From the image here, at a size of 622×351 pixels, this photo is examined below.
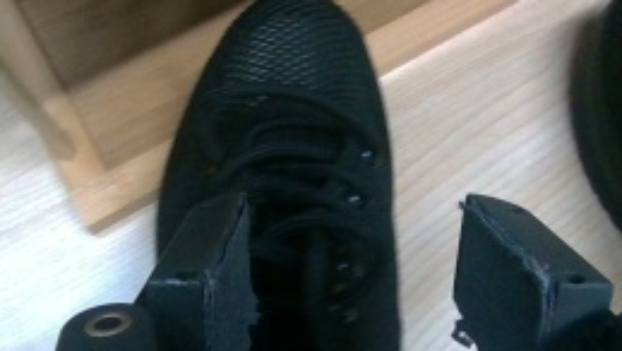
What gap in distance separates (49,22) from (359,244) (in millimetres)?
223

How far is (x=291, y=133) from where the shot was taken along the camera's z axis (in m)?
0.187

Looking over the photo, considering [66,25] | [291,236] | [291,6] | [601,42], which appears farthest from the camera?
[66,25]

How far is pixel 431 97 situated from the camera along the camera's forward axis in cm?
27.4

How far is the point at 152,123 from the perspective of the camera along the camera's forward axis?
263mm

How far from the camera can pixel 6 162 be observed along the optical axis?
10.13 inches

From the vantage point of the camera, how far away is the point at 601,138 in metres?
0.243

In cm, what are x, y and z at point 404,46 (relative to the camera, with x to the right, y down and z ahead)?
(4.9, -6.6, 27.9)

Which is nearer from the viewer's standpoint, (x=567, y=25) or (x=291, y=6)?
(x=291, y=6)

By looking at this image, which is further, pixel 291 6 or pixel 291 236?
pixel 291 6

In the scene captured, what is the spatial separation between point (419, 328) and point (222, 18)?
0.627 feet

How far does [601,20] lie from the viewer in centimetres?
26.5

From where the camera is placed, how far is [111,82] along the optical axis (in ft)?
0.893

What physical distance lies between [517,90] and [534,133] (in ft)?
0.085

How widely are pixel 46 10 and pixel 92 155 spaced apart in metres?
0.097

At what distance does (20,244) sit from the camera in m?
0.239

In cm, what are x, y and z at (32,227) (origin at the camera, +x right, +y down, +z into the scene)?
(-13.1, 2.4, 24.3)
